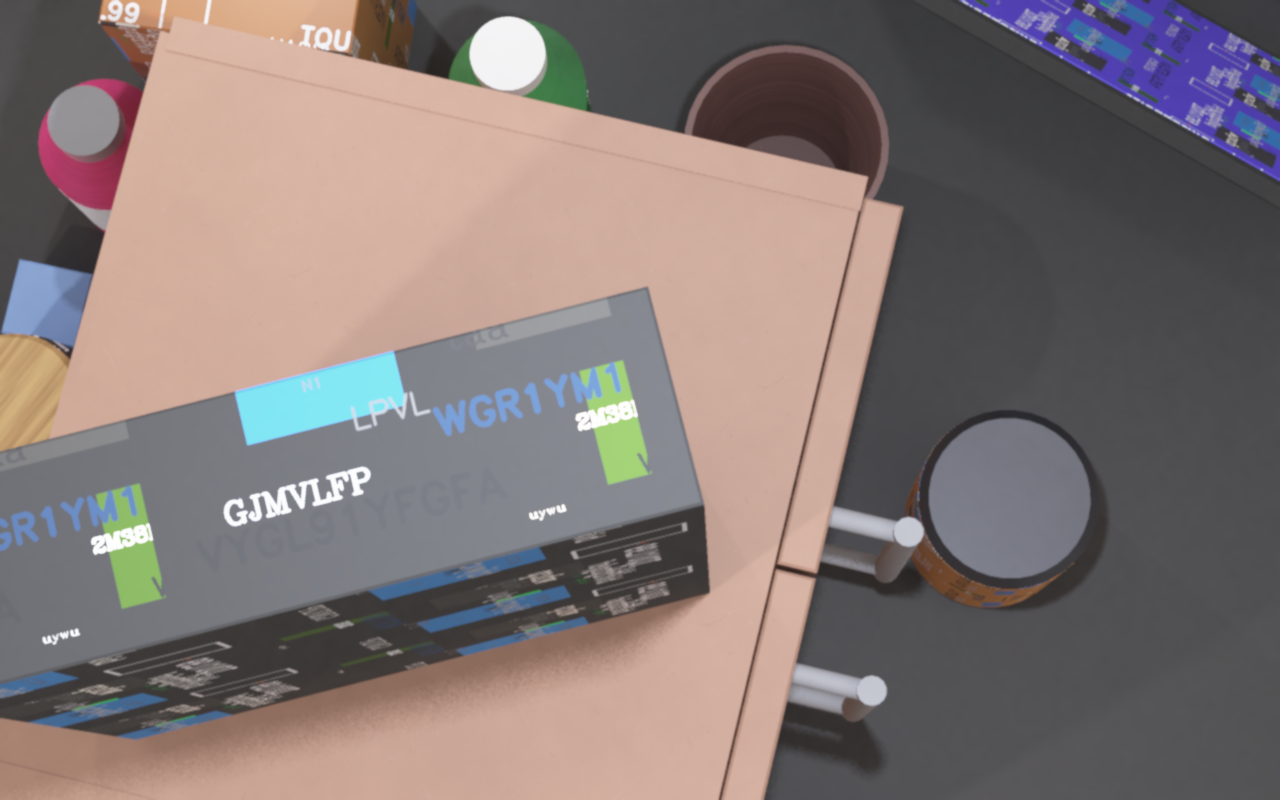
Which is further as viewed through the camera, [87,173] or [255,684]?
[87,173]

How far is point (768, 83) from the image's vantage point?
1.28m

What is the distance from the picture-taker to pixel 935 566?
125.0 cm

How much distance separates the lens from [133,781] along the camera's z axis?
1020 mm

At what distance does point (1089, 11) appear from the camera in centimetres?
124.2

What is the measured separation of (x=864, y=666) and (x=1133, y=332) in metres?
0.19

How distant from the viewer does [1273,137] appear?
3.938 feet

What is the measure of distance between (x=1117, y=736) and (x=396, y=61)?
0.44 metres

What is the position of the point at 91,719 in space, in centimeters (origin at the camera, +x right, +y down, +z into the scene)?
(-16.7, 9.7, 90.4)

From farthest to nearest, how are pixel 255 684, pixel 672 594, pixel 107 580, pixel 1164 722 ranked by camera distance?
pixel 1164 722
pixel 672 594
pixel 255 684
pixel 107 580

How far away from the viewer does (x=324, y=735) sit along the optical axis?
1020 mm

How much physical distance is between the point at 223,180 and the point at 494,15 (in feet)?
1.11

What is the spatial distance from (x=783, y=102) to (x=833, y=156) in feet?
0.14

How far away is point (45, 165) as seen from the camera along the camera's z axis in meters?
1.27

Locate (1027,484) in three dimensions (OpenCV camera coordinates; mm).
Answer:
(159, 35, 1214)

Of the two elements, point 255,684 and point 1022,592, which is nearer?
point 255,684

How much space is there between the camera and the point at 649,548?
0.82m
